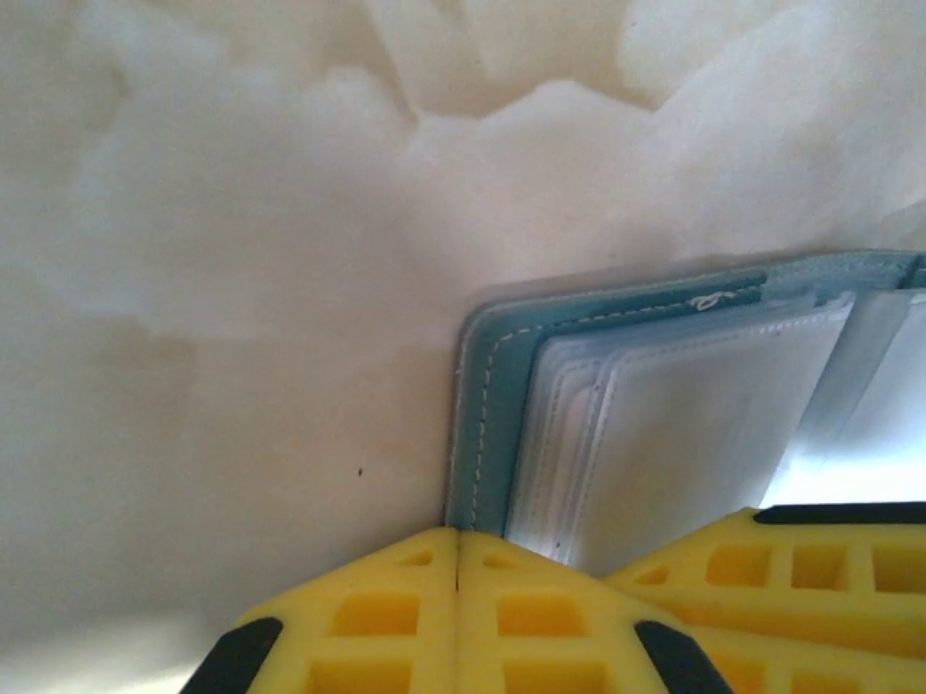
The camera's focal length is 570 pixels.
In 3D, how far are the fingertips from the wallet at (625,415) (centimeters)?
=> Approximately 3.6 cm.
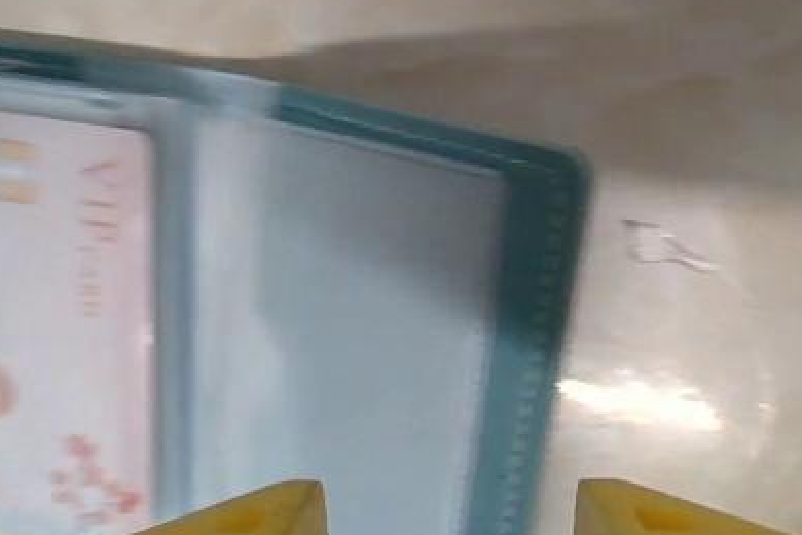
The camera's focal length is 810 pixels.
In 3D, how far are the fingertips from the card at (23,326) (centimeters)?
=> Approximately 10.3 cm.
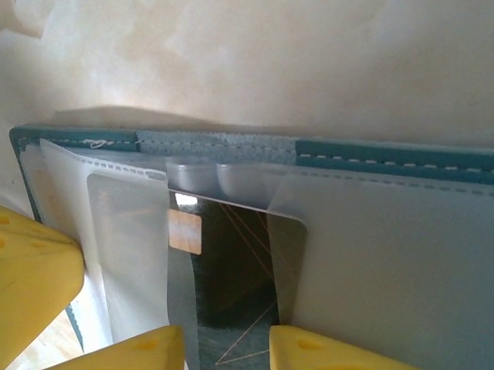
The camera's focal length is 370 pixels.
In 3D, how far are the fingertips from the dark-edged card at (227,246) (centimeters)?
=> Approximately 2.6 cm.
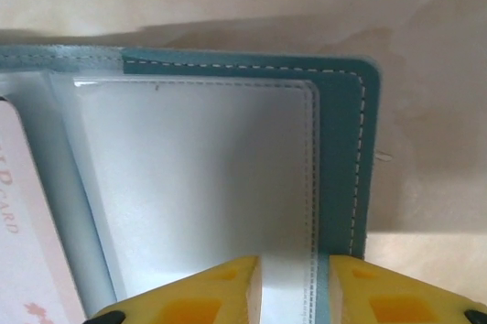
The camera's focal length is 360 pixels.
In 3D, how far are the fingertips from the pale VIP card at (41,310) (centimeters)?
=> Approximately 8.0 cm.
